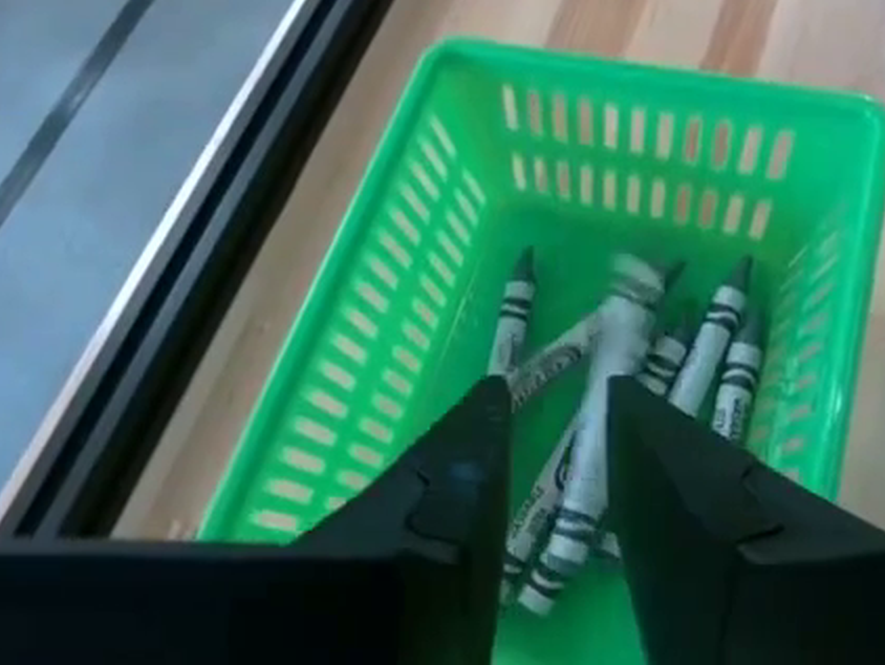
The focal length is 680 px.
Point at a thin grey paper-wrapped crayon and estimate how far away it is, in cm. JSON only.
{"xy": [638, 284], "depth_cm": 19.1}
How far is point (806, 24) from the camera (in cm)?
22.7
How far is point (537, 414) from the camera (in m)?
0.183
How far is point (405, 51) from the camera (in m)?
0.255
